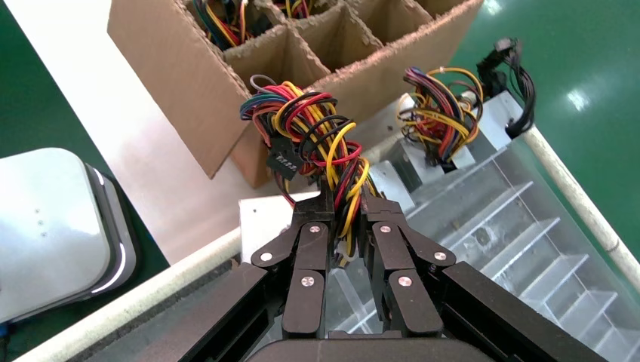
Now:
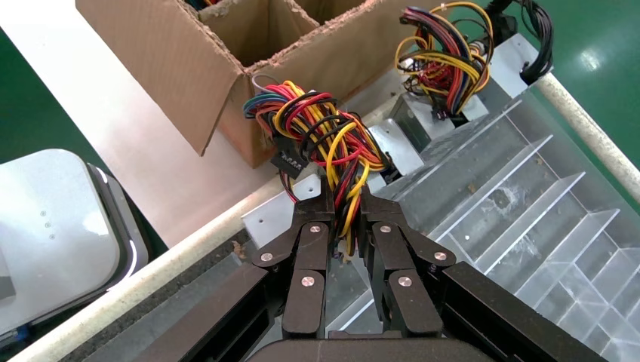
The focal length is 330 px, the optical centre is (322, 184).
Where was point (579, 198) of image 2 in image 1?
[553, 241]
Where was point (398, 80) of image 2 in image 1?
[395, 115]
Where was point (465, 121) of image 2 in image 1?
[454, 168]
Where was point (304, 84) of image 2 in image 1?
hidden
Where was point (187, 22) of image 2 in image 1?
[214, 63]
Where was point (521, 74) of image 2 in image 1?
[506, 129]
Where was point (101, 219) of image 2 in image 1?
[95, 221]
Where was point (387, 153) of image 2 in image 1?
[382, 193]
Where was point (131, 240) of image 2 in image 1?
[121, 243]
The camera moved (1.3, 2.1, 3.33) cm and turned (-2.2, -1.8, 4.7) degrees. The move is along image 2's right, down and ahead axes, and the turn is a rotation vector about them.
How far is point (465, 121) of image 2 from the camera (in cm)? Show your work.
Same point in image 1: (454, 168)
Lens distortion: small
Corrected for the turn = (454, 168) rotated by (2.2, 1.8, -4.7) degrees = (464, 144)
Parallax in y = 144 - 121 = 23 px
Pixels from centre = 144 - 184 = -40 px
Depth = (focal length × move down - pixels from centre × move ahead) / parallax = (330 × 2.1 - (-40) × 3.33) / 23 = (693 - (-133.2)) / 23 = 826.2 / 23 = 35.9 cm
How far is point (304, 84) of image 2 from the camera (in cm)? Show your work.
Same point in image 1: hidden, so can't triangulate
Estimated depth ≈ 35.9 cm
